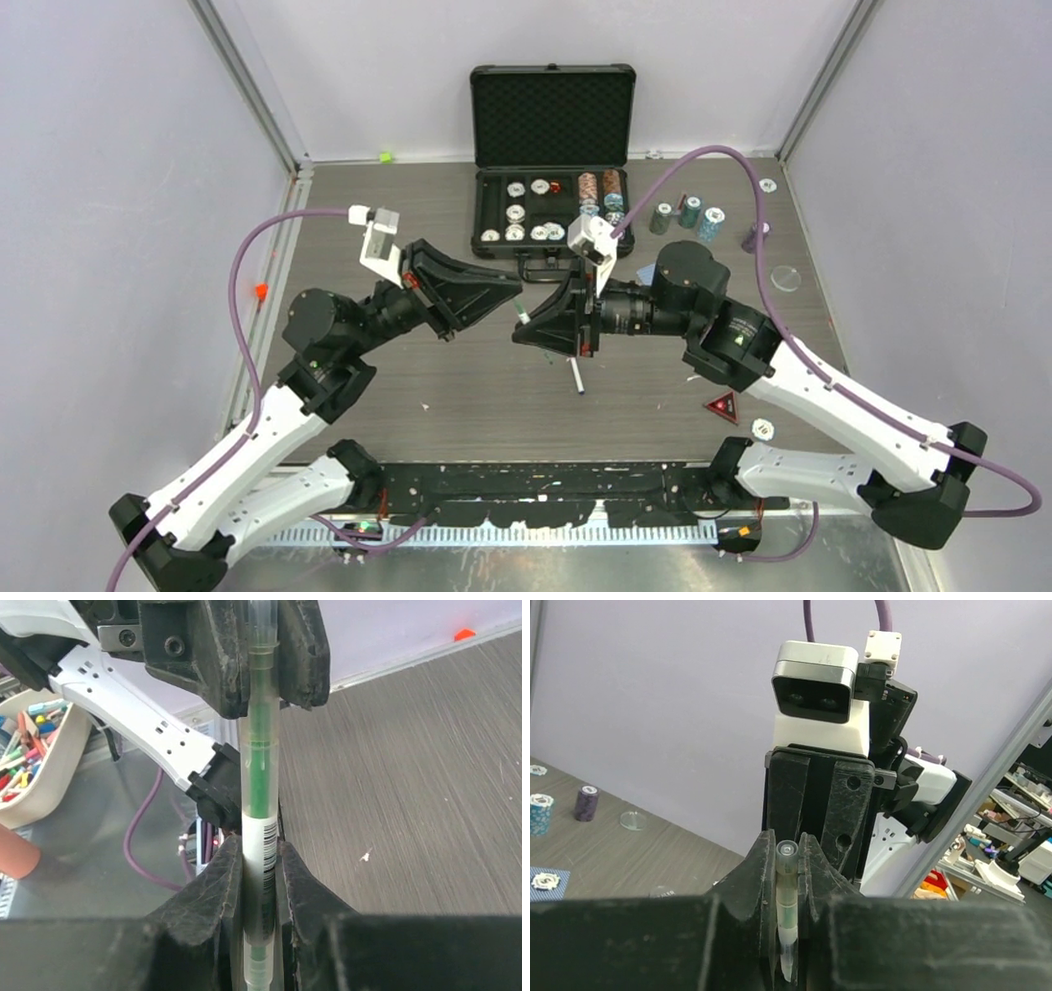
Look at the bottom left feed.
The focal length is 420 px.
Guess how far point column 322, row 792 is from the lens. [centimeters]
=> 60.1
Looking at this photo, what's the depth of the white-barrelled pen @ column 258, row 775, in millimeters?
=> 107
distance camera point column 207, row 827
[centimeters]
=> 63.4
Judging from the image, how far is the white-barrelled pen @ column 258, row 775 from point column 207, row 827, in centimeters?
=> 53.6
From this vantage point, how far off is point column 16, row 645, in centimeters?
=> 42.5
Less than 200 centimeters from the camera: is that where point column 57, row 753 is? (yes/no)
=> Yes.
